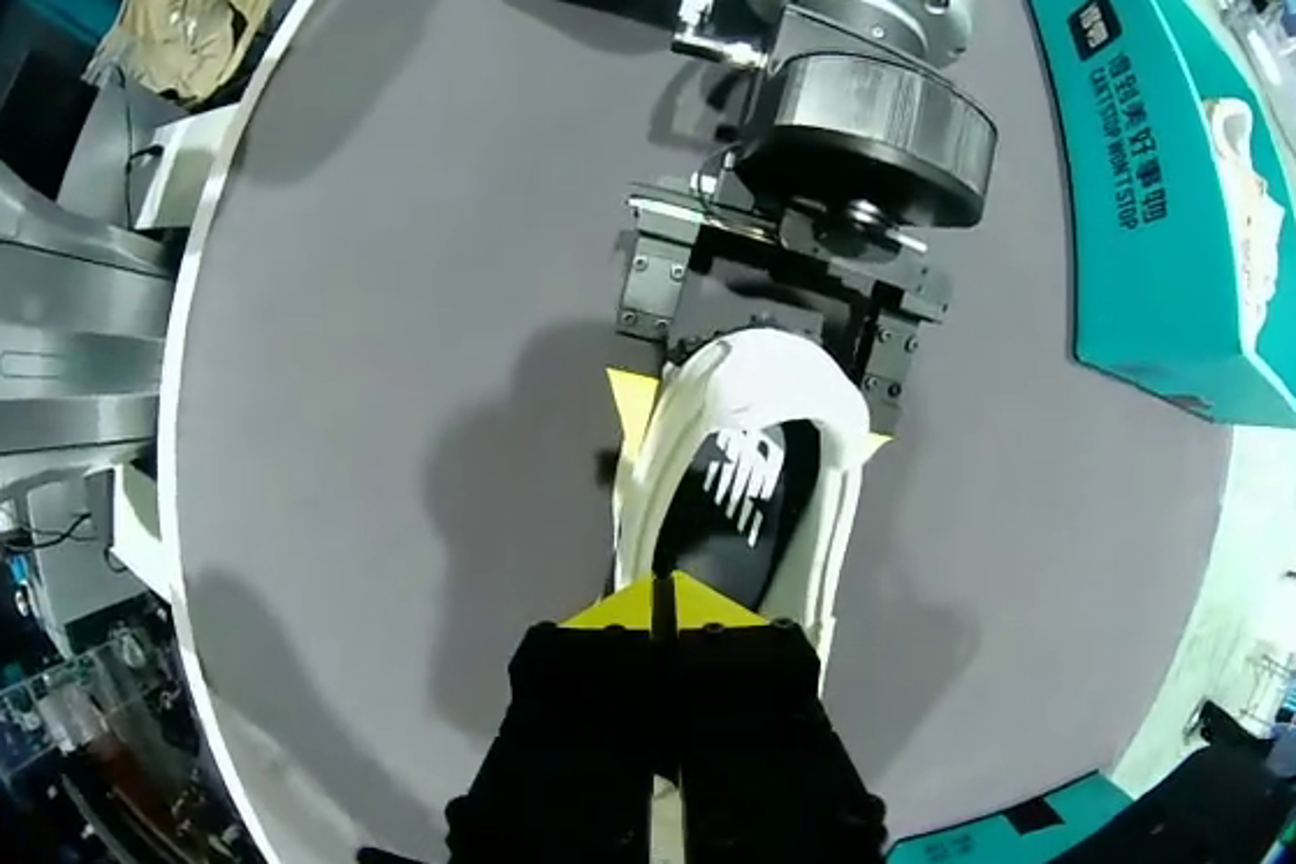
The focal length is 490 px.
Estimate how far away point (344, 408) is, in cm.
23.3
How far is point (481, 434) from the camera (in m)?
0.235
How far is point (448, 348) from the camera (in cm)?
23.4
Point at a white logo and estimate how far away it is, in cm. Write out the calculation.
Position in the image: (738, 480)
Edge pixels: (705, 473), (773, 494)
Size in the image = √((773 − 705)² + (494 − 473)²) = 71 px
Actual size ≈ 3.0 cm
Distance from the camera = focal length × actual size ÷ size in the image = 490 × 3.0 ÷ 71 = 20.7 cm
